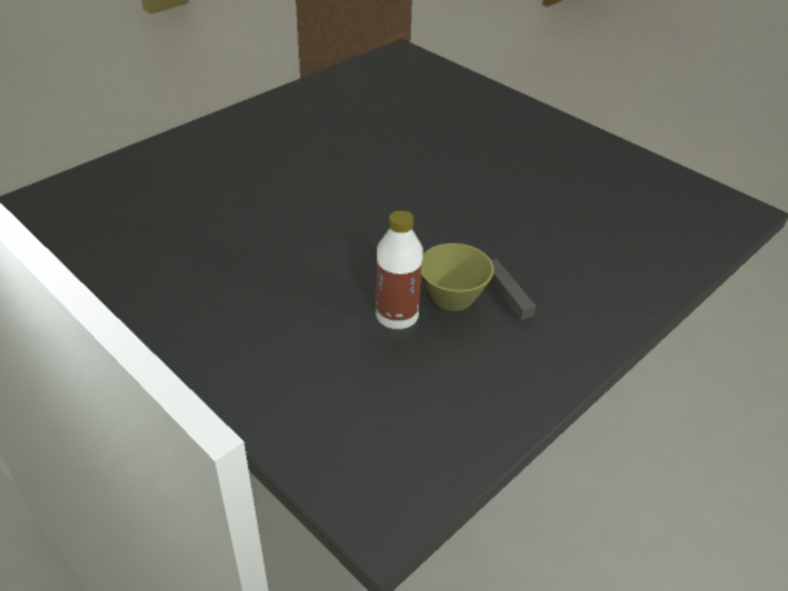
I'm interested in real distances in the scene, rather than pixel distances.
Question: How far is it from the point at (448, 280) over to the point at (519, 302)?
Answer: Roughly 11.2 cm

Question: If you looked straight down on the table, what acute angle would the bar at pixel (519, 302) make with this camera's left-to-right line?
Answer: Roughly 66°

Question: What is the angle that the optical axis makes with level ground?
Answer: Roughly 42°

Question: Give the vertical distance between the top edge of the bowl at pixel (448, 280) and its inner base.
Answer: Roughly 5.4 cm

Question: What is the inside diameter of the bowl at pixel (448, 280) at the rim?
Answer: Roughly 9.8 cm

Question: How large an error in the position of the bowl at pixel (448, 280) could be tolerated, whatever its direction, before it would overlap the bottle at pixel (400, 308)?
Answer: Roughly 0.7 cm

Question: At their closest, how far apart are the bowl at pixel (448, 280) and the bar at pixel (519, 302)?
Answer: Roughly 2.7 cm

